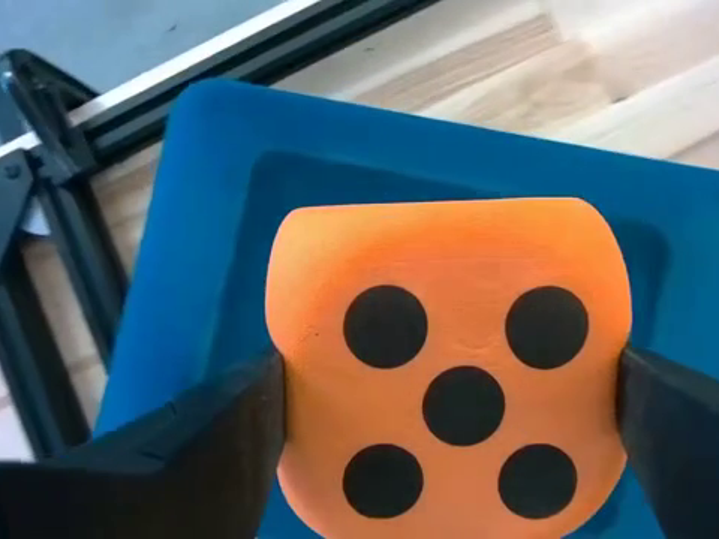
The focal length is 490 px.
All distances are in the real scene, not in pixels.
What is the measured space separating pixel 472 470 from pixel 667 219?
0.199 m

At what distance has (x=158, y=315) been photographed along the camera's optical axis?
234mm

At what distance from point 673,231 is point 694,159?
0.042 meters

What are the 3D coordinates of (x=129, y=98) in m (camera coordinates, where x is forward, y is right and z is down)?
(0.283, -0.127, -0.095)

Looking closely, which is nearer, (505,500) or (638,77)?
(505,500)

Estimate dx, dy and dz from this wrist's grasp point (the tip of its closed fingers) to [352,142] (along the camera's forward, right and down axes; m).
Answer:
(0.139, -0.024, -0.084)

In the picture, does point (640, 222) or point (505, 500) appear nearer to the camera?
point (505, 500)

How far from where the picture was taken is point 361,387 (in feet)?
0.313

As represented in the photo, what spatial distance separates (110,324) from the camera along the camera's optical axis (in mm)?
274

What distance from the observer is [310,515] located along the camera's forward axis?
0.103 metres

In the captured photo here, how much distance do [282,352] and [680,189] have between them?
7.31 inches

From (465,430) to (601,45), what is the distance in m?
0.247

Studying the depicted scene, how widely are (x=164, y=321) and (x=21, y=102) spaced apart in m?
0.139

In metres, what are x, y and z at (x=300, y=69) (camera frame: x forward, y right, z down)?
(0.283, -0.033, -0.115)

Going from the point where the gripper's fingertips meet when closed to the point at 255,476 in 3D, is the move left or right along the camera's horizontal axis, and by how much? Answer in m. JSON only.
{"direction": "left", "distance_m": 0.039}

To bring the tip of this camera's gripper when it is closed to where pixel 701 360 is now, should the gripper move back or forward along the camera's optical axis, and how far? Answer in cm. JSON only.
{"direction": "forward", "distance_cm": 9.0}

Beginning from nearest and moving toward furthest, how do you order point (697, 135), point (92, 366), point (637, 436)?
point (637, 436) < point (697, 135) < point (92, 366)

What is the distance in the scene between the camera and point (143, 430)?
0.224 feet

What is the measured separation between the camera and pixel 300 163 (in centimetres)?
27.8

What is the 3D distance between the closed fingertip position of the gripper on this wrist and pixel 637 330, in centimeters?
18.1

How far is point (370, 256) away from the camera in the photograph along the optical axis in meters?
0.094

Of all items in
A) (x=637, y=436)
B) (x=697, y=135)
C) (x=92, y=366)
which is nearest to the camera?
(x=637, y=436)

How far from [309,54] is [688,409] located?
259mm

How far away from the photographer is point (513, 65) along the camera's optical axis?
26.0cm

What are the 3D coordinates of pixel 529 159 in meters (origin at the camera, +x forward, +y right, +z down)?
(0.205, 0.074, -0.048)

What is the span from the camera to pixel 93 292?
0.909ft
